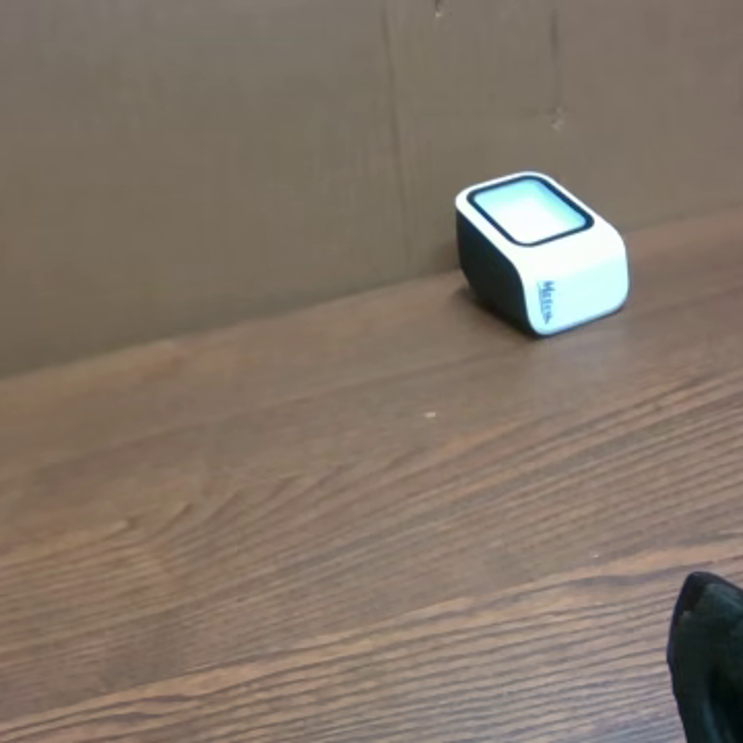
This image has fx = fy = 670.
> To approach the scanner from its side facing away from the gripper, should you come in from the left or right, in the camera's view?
right
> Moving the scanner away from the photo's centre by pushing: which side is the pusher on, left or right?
left
